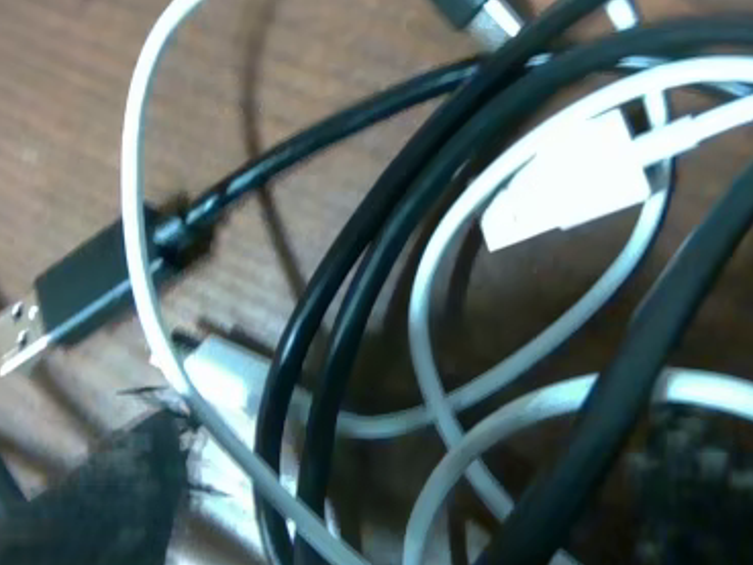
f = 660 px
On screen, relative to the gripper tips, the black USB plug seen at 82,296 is higher.
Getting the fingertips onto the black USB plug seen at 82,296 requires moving 6 cm left, 1 cm up and 4 cm forward.
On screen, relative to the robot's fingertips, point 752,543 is lower.
